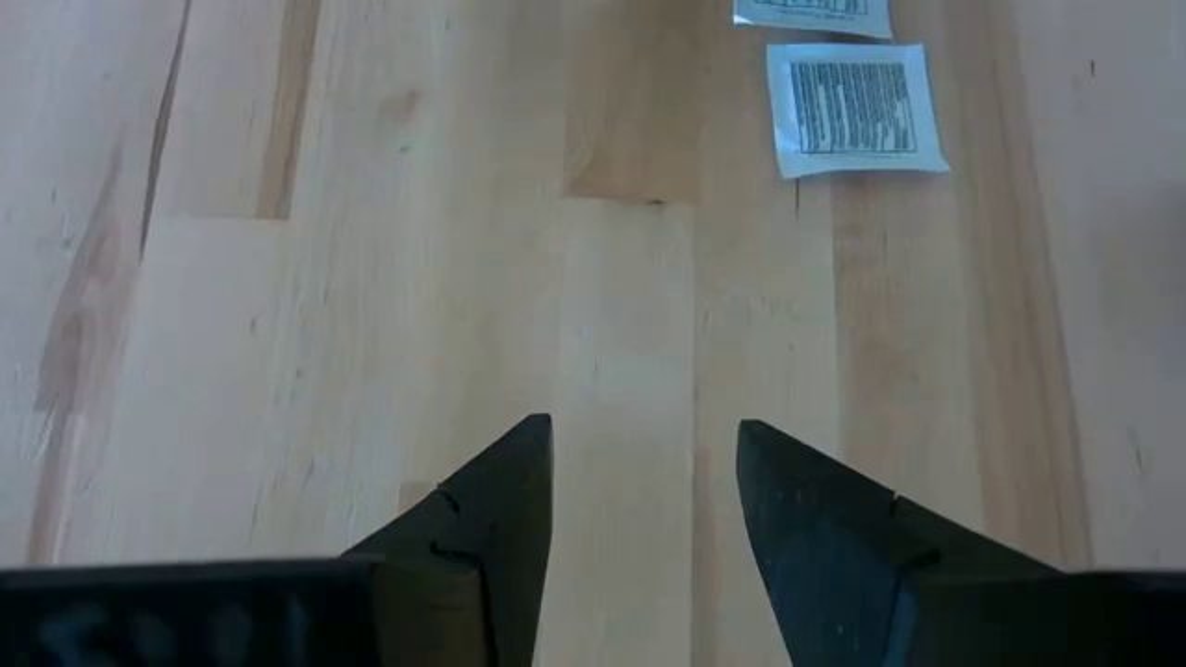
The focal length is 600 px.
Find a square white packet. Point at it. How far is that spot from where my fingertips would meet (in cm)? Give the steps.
Where the fingertips would meet: at (653, 443), depth ≈ 11.0 cm
Square white packet: at (849, 89), depth ≈ 20.6 cm
Forward = object depth - fingertip depth = 20.6 - 11.0 = 9.6 cm
Right of the fingertips ≈ 7.7 cm
Down from the fingertips ≈ -10.5 cm
Total distance = √(forward² + right² + down²) = √(9.6² + 7.7² + (-10.5)²) = 16.2 cm
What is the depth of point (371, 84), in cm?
20.1
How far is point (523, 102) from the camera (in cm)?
20.2
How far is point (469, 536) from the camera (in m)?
0.06
